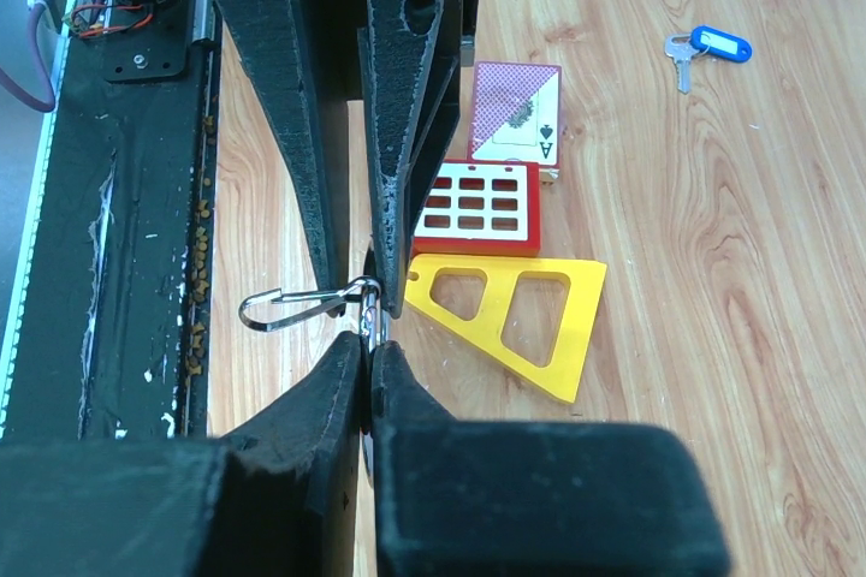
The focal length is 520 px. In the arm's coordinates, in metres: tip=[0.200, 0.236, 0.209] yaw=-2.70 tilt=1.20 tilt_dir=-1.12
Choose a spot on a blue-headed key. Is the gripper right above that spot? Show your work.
Blue-headed key: at (717, 45)
Spot straight below the gripper: (387, 409)
Error right in the picture ≈ 0.257 m
Error up in the picture ≈ 0.275 m
Picture right, in the arm's axes = (cos(yaw), sin(yaw)) = (cos(-2.70), sin(-2.70)) = (-0.904, -0.427)
Picture up, in the arm's axes = (-sin(yaw), cos(yaw)) = (0.427, -0.904)
Move = error right · picture right + error up · picture up = 0.257 · (-0.904, -0.427) + 0.275 · (0.427, -0.904) = (-0.115, -0.358) m
New position = tip + move = (0.200, 0.236) + (-0.115, -0.358) = (0.085, -0.122) m
Distance to move = √((-0.115)² + (-0.358)²) = 0.376 m
Lined up (within 0.02 m)? 0.376 ≥ 0.02, so no
